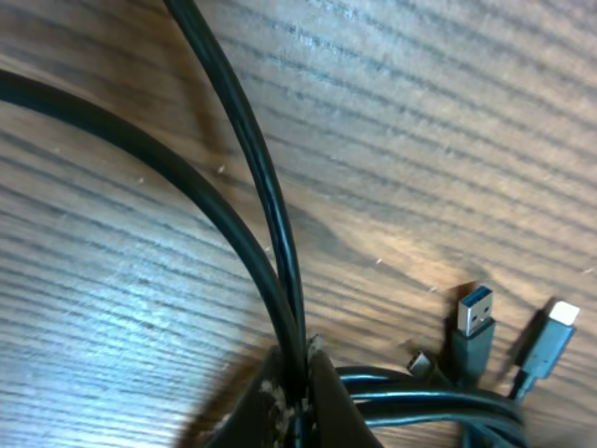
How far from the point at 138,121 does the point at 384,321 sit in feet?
0.313

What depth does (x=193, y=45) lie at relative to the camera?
0.084m

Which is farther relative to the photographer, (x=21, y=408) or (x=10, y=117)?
(x=21, y=408)

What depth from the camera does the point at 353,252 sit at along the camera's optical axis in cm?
12.0

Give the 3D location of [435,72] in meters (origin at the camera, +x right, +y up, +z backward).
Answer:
(0.035, 0.038, -0.102)

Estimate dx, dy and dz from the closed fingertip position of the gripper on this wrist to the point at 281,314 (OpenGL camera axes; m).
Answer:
(-0.004, 0.015, 0.012)

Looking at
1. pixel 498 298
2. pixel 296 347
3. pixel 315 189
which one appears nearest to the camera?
pixel 296 347

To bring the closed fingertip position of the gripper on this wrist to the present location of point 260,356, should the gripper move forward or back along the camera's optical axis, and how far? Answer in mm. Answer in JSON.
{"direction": "forward", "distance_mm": 34}

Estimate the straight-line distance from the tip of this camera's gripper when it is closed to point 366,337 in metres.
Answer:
0.046

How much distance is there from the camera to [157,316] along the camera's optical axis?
0.115 metres

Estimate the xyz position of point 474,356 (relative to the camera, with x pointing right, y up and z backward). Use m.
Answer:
(0.062, -0.047, -0.142)

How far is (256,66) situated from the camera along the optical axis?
0.305ft

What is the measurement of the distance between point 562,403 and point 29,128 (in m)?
0.223

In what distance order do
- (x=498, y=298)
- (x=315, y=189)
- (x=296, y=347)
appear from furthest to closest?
(x=498, y=298)
(x=315, y=189)
(x=296, y=347)

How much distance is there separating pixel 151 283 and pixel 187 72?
0.056 metres

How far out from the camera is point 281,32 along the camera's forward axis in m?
0.091

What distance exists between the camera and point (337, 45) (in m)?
0.095

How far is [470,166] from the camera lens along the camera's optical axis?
0.116 meters

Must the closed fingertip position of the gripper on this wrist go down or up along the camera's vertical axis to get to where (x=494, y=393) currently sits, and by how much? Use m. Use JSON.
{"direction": "down", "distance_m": 0.032}

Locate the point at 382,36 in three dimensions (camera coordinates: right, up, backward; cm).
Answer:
(2.0, 4.5, -9.6)

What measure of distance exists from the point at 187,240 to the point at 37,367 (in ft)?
0.189

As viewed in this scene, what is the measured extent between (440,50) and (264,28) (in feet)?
0.145

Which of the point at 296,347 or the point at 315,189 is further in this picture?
the point at 315,189

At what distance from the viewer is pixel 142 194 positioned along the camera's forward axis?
100 mm

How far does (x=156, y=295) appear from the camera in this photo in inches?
4.42

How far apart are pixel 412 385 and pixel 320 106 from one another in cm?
9.9

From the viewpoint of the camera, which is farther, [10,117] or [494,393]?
[494,393]
